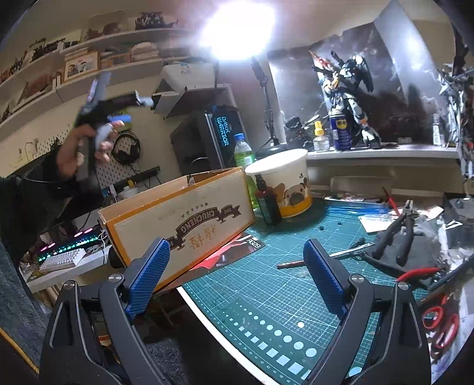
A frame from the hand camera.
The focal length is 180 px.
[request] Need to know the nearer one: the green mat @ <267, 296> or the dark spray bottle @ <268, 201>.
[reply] the green mat
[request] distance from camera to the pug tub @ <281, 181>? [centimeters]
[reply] ~42.0 centimeters
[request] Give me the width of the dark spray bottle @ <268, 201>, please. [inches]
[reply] ~1.7 inches
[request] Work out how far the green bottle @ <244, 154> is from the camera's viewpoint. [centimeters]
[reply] ~55.6 centimeters
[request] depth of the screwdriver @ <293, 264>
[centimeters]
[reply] ~27.8 centimeters
